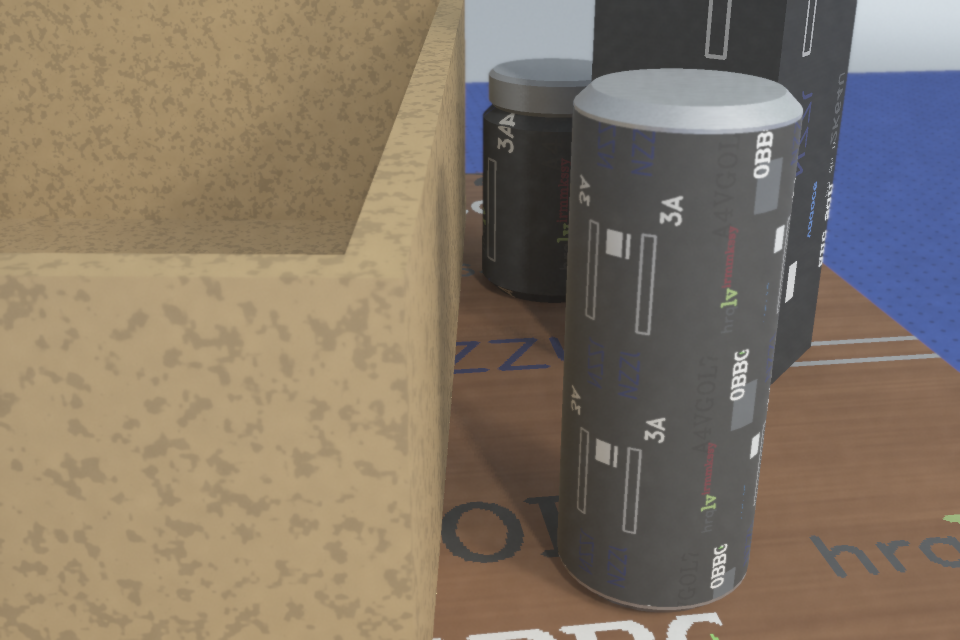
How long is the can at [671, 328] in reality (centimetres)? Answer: 13.8 centimeters
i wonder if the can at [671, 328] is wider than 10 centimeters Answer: No
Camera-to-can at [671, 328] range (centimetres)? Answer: 24.9 centimeters
